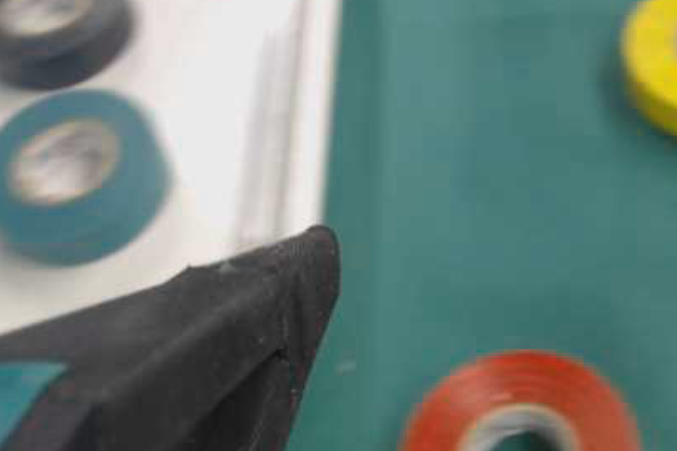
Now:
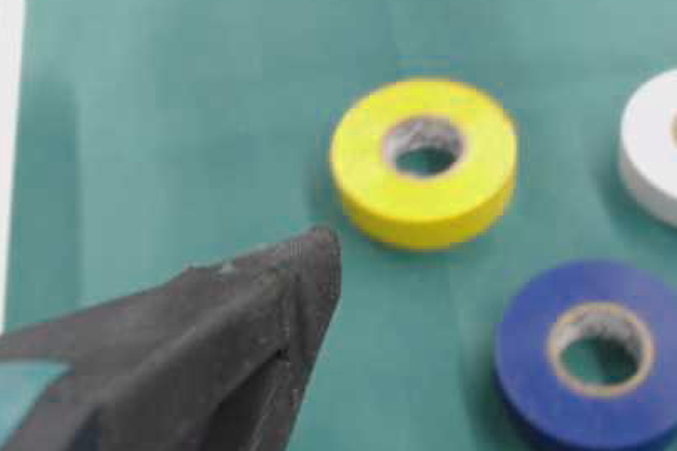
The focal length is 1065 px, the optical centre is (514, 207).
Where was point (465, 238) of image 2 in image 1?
out of view
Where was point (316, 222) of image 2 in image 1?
[606, 107]
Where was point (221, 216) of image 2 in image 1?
[516, 91]
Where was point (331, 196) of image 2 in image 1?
[623, 86]
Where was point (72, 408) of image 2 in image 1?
on the gripper
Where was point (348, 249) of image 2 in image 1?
[636, 136]
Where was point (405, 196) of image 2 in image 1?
out of view
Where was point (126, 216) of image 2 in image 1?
[427, 83]
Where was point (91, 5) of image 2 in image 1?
out of view
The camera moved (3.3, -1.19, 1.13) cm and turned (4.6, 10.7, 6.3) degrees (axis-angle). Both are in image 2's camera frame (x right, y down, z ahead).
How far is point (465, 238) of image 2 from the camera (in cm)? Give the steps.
Match in image 1: out of view, so can't triangulate
Estimated depth ~ 42.7 cm
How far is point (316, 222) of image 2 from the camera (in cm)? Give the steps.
Match in image 1: (606, 107)
Lens distortion: small
With the camera's turn undone = (606, 107) rotated by (-4.6, -10.7, -6.3) degrees = (400, 194)
Parallax in x = 400 - 316 = 84 px
Pixels from centre = 400 - 514 = -114 px
Depth = (focal length * move right - pixels from centre * move ahead) / parallax = (1065 * 3.3 - (-114) * 1.13) / 84 = (3514.5 - (-128.82)) / 84 = 3643.32 / 84 = 43.4 cm
